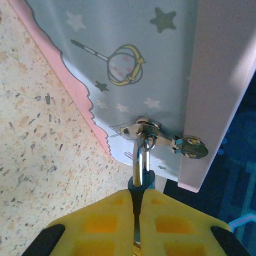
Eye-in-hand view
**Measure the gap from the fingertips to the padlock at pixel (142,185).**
It measures 0.9 centimeters.

